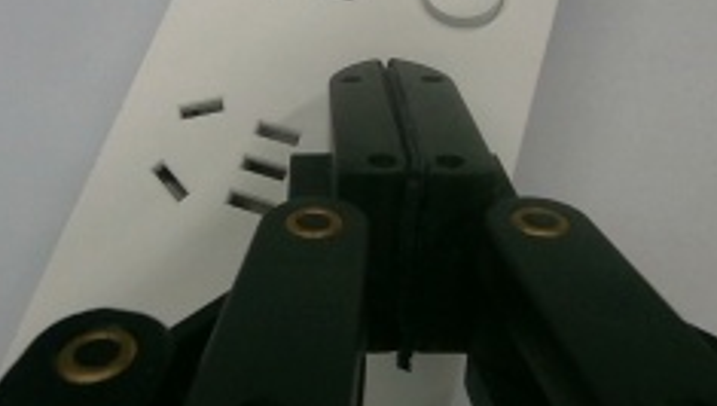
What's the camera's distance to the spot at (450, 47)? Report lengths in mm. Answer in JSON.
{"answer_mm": 117}
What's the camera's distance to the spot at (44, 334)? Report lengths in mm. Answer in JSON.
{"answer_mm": 63}
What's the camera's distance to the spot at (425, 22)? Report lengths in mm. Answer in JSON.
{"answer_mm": 119}
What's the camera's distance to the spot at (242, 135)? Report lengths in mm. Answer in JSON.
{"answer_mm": 113}
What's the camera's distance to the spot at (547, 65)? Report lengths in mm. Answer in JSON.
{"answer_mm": 147}
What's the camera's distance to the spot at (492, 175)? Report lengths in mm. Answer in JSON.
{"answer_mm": 81}
